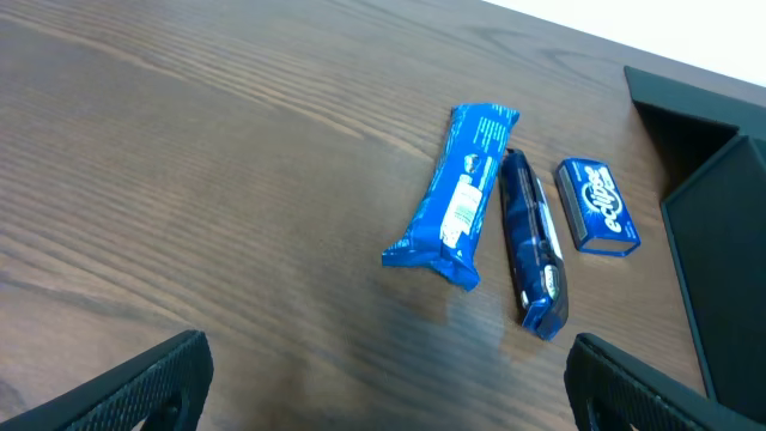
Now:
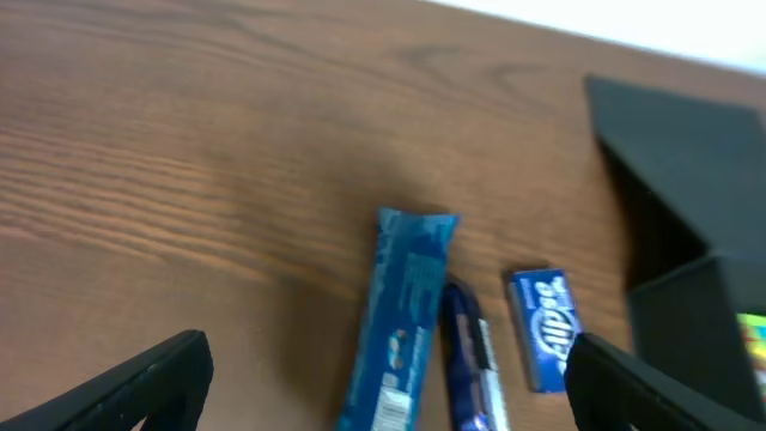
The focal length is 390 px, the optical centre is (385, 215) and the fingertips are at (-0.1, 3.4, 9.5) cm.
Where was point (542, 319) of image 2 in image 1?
[590, 189]
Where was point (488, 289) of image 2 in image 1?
[541, 177]
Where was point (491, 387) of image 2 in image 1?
[546, 216]
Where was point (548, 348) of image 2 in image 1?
[595, 208]
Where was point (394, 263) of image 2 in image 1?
[468, 122]
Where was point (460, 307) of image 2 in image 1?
[521, 163]
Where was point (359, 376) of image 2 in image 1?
[439, 178]
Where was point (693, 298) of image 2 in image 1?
[725, 173]
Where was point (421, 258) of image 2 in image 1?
[491, 121]
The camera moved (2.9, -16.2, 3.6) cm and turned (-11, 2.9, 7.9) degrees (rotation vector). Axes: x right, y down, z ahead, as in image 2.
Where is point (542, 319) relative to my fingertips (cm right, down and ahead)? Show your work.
In image 1: (590, 189)
Lens distortion: small
Without the rotation = (590, 189) rotated by (11, -2.9, -7.9) degrees = (562, 86)
Disparity in y = 86 - 319 = -233 px
Pixels from centre = 86 - 215 = -129 px
Depth = (focal length × move down - pixels from centre × move ahead) / disparity = (390 × (-16.2) - (-129) × 3.6) / (-233) = (-6318 - (-464.4)) / (-233) = -5853.6 / (-233) = 25.1 cm
Right of the camera = (x - centre x) × depth / focal length = (542 - 385) × 25.1 / 390 = 10.1 cm
Down from the camera = (y - centre y) × depth / focal length = (319 - 215) × 25.1 / 390 = 6.7 cm
From the fingertips = (right, down, depth) - fingertips = (10.1, 6.7, 25.1) - (-0.1, 3.4, 9.5) = (10.2, 3.3, 15.6) cm
Between the fingers? no
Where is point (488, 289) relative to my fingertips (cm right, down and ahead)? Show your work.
In image 1: (541, 177)
Lens distortion: small
Without the rotation = (541, 177) rotated by (11, -2.9, -7.9) degrees = (513, 80)
Disparity in y = 80 - 289 = -209 px
Pixels from centre = 80 - 215 = -135 px
Depth = (focal length × move down - pixels from centre × move ahead) / disparity = (390 × (-16.2) - (-135) × 3.6) / (-209) = (-6318 - (-486)) / (-209) = -5832 / (-209) = 27.9 cm
Right of the camera = (x - centre x) × depth / focal length = (488 - 385) × 27.9 / 390 = 7.4 cm
Down from the camera = (y - centre y) × depth / focal length = (289 - 215) × 27.9 / 390 = 5.3 cm
From the fingertips = (right, down, depth) - fingertips = (7.4, 5.3, 27.9) - (-0.1, 3.4, 9.5) = (7.5, 1.9, 18.4) cm
Between the fingers? no
